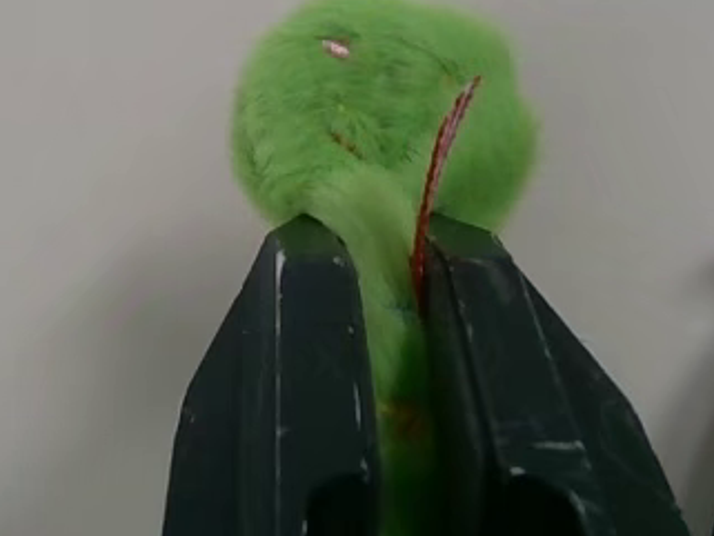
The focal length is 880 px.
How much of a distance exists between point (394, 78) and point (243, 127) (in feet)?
0.067

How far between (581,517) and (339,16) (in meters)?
0.072

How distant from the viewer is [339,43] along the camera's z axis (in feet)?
0.365

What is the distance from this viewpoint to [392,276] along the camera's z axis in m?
0.094

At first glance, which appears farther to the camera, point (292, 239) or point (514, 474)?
point (292, 239)

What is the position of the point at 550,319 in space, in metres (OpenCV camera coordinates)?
(0.017, 0.004, 0.081)

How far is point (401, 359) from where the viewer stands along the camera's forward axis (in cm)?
8.8

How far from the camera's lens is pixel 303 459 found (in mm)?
64

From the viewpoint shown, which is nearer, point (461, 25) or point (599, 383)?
point (599, 383)

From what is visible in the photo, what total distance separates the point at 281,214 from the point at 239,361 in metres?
0.031

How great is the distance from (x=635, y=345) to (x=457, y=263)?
0.084 metres

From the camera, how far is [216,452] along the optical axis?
68 mm

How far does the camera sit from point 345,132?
4.16 inches

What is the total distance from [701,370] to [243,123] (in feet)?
0.304

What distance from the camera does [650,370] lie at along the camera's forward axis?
0.517 ft

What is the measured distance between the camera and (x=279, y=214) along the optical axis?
0.335 feet

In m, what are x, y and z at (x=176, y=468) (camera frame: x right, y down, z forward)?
(-0.014, 0.015, 0.067)

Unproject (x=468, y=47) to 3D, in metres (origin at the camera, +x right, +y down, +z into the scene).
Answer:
(0.014, -0.029, 0.114)

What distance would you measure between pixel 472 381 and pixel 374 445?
0.011m

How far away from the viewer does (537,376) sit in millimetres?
74
